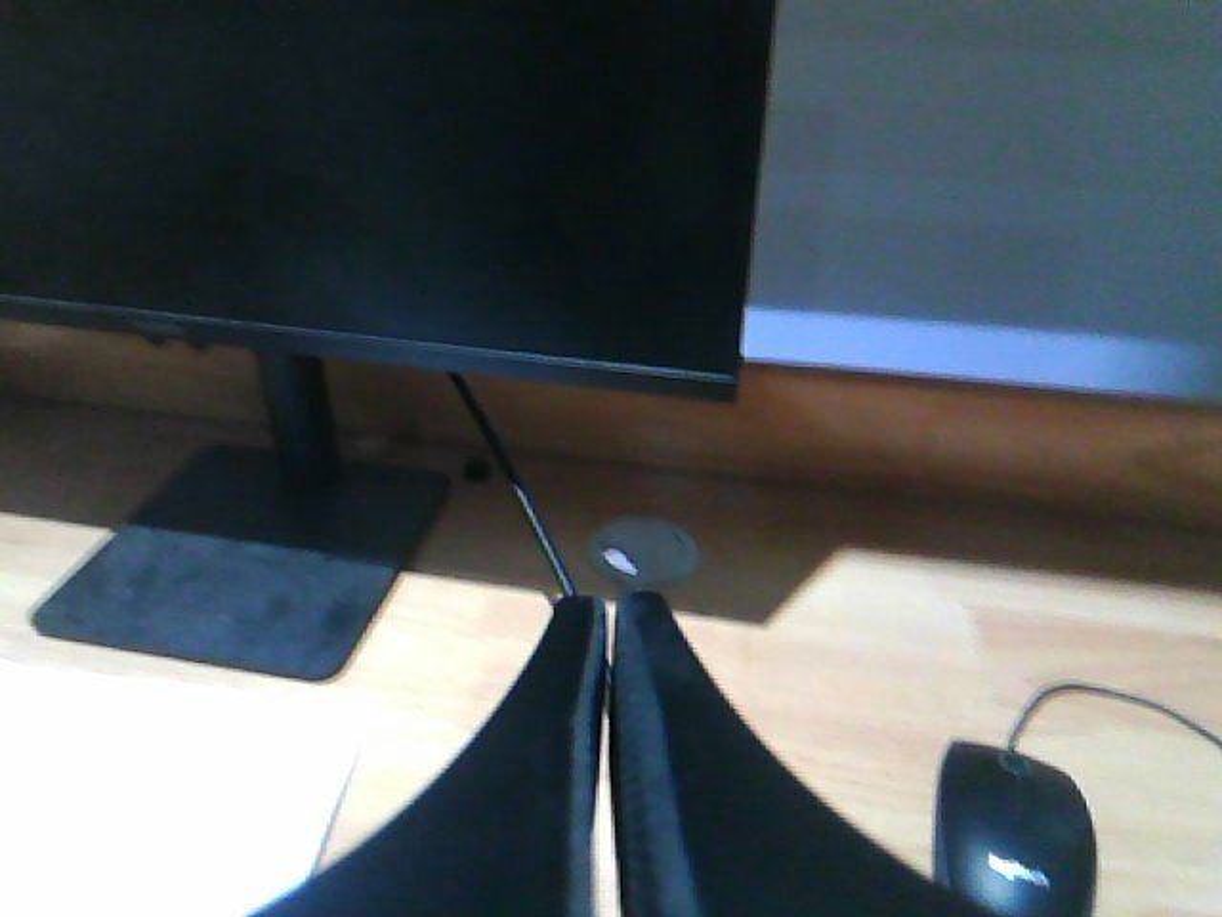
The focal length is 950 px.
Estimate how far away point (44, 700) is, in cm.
45.2
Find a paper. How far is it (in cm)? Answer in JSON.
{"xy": [159, 797], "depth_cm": 40.1}
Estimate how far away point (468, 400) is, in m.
0.50
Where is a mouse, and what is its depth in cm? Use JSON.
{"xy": [1012, 820], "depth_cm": 38.2}
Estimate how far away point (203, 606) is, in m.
0.51
